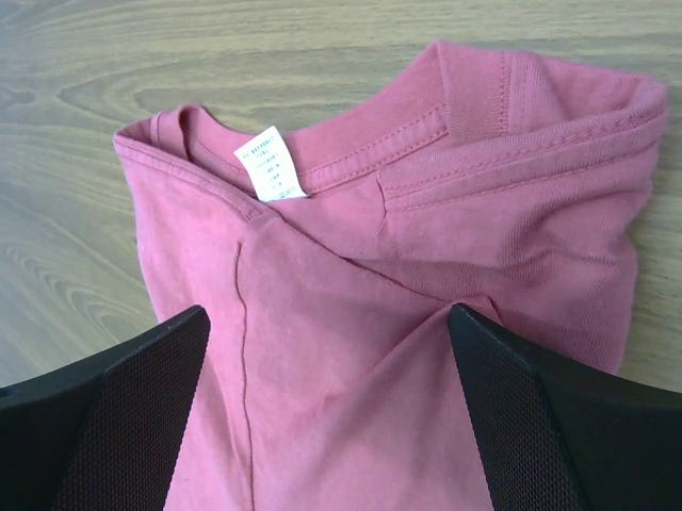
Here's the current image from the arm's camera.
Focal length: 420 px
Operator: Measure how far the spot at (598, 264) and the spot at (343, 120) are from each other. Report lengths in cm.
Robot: ~10.4 cm
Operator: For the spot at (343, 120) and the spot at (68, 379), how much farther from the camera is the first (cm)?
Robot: ~8.4 cm
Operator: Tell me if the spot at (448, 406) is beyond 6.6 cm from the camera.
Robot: yes
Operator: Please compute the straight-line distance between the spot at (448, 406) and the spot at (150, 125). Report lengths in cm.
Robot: ~21.3 cm
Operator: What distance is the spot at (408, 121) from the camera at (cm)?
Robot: ~15.2 cm
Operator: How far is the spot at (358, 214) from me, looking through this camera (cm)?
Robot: ~16.3 cm
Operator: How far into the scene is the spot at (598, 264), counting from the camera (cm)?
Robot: ~11.8 cm
